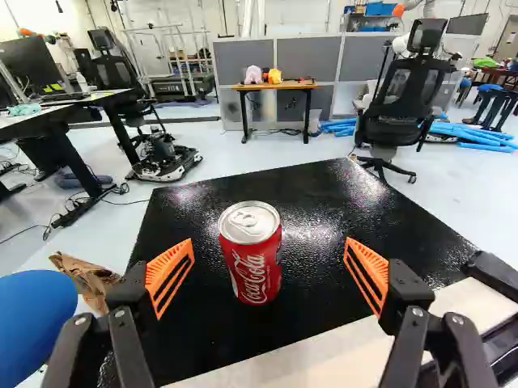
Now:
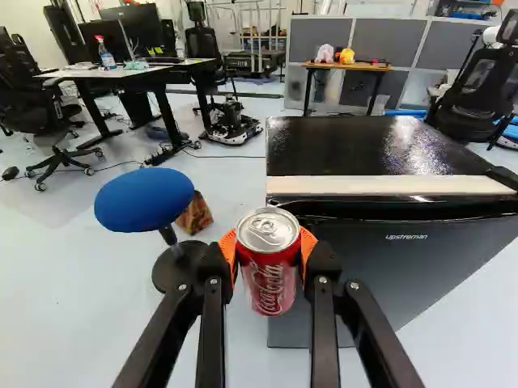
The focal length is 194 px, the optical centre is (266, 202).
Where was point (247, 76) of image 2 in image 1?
[181, 100]
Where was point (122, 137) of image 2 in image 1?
[26, 194]
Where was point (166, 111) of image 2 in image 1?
[72, 156]
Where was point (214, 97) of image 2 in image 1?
[142, 128]
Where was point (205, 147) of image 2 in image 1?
[135, 189]
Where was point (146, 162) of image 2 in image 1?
[53, 224]
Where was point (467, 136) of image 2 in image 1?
[396, 141]
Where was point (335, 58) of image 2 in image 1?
[264, 79]
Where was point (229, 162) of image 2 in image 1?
hidden
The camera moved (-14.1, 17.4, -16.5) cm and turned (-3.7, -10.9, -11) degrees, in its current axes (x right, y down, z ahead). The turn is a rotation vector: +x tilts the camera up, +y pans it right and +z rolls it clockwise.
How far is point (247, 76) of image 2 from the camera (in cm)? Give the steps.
Same point in image 1: (181, 100)
Lens distortion: small
Without the rotation = (181, 100) rotated by (3.7, 10.9, 11) degrees = (241, 79)
Parallax in x = 241 - 247 = -6 px, too small to triangulate
Depth ~ 513.8 cm
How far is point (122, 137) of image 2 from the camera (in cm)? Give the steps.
Same point in image 1: (26, 194)
Lens distortion: too large to triangulate
Depth ~ 248.9 cm
